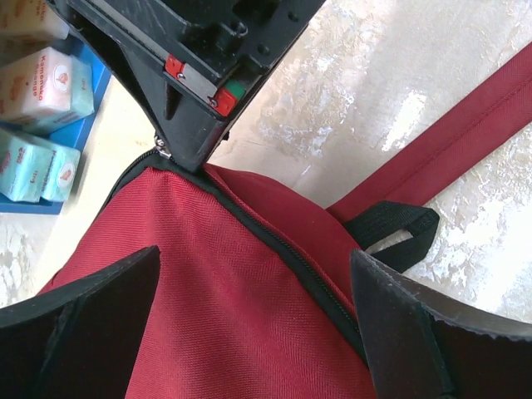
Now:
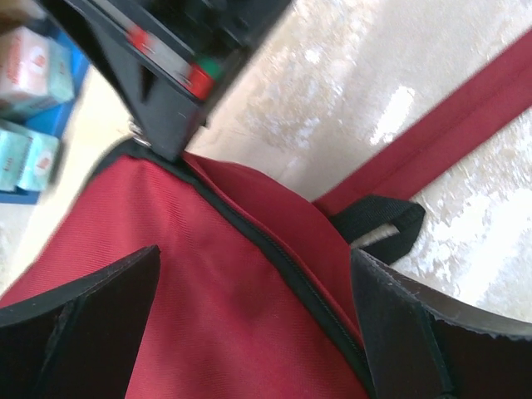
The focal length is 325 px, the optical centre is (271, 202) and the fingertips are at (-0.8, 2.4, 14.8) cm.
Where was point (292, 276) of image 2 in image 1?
[311, 281]
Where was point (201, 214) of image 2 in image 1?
[221, 222]
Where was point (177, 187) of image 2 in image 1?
[198, 196]
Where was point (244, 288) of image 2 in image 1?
[262, 292]
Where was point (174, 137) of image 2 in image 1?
[196, 150]
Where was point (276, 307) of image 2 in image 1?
[294, 309]
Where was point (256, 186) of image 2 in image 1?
[271, 194]
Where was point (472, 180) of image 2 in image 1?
[486, 186]
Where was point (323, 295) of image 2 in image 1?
[340, 299]
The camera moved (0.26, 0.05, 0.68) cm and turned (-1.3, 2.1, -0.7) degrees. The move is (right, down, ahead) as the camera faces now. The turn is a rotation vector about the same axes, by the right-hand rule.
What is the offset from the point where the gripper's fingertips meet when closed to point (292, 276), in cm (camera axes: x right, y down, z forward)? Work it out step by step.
Match in image 1: (311, 281)
Lens distortion: small
Corrected for the turn = (311, 281) rotated by (1.3, -2.1, 0.7) degrees = (298, 273)
Disparity in x = 298 − 292 = 6 px, too small to triangulate
Estimated depth ≈ 15.5 cm
Right of the camera = (x − centre x) × depth ÷ focal length = (292 − 271) × 15.5 ÷ 325 = 1.0 cm
Down from the camera = (y − centre y) × depth ÷ focal length = (276 − 202) × 15.5 ÷ 325 = 3.5 cm
From the fingertips = (right, down, depth) − fingertips = (1.0, 3.5, 15.5) − (-0.8, 2.4, 14.8) = (1.8, 1.1, 0.7) cm
Is that point where the fingertips would close? maybe
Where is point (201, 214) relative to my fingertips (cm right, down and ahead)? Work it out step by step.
Match in image 1: (221, 222)
Lens distortion: small
Corrected for the turn = (221, 222) rotated by (1.3, -2.1, 0.7) degrees = (209, 214)
Disparity in x = 209 − 201 = 8 px, too small to triangulate
Estimated depth ≈ 15.4 cm
Right of the camera = (x − centre x) × depth ÷ focal length = (201 − 271) × 15.4 ÷ 325 = -3.3 cm
Down from the camera = (y − centre y) × depth ÷ focal length = (214 − 202) × 15.4 ÷ 325 = 0.6 cm
From the fingertips = (right, down, depth) − fingertips = (-3.3, 0.6, 15.4) − (-0.8, 2.4, 14.8) = (-2.5, -1.8, 0.6) cm
Is that point where the fingertips would close? no
